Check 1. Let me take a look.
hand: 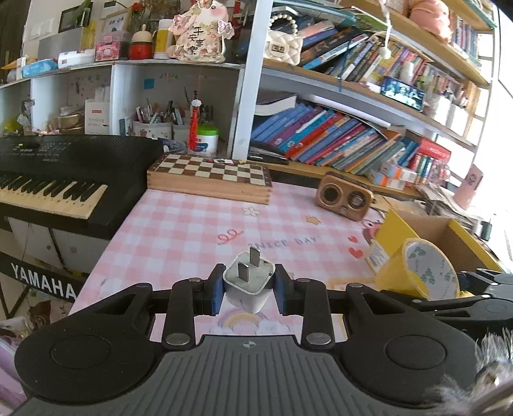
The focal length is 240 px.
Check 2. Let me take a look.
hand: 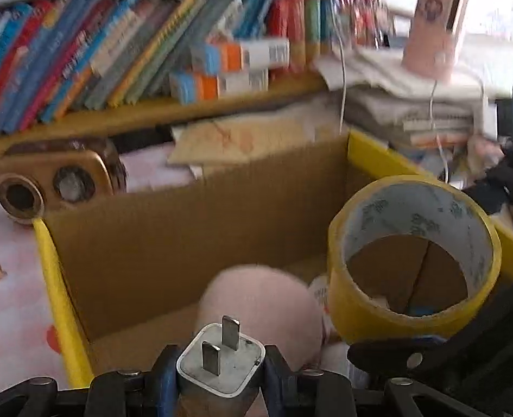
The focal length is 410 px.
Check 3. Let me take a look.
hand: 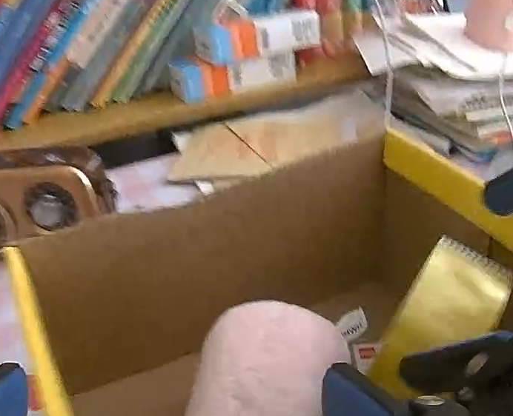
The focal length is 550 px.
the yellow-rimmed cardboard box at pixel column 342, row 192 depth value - 34 centimeters
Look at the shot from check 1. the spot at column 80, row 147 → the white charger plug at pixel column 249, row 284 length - 67 centimeters
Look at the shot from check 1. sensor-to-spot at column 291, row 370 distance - 5 centimeters
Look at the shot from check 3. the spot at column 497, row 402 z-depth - 13 centimeters
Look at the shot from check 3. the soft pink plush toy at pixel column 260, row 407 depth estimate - 23 centimeters
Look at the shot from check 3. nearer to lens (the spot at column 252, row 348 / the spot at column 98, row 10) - the spot at column 252, row 348
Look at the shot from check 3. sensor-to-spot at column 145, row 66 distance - 63 centimeters
